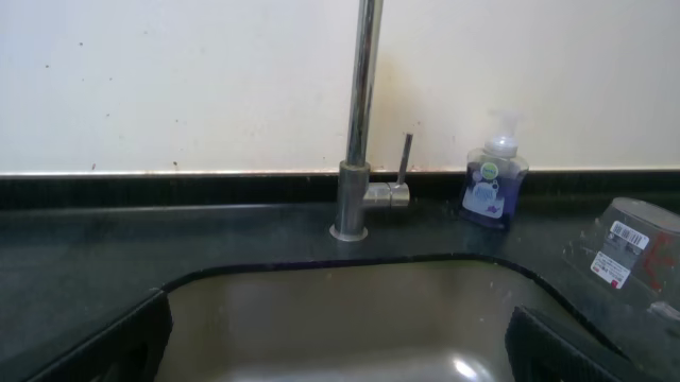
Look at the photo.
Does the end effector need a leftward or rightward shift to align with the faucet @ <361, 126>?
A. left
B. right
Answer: B
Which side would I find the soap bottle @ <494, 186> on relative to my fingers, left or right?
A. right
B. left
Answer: A
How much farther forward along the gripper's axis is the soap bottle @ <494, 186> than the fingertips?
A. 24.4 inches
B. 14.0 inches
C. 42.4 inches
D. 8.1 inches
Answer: B
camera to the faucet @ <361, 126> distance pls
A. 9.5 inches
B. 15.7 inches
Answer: B
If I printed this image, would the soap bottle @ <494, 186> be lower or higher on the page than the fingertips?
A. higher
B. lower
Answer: A
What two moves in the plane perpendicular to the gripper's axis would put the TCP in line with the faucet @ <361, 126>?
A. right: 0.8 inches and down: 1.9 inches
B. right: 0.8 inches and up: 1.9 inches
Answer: A
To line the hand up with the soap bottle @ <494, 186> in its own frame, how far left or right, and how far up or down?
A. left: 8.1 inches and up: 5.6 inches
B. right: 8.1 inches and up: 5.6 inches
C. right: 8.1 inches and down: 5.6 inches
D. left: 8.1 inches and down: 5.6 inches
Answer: C
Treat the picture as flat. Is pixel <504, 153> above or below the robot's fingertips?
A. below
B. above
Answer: B
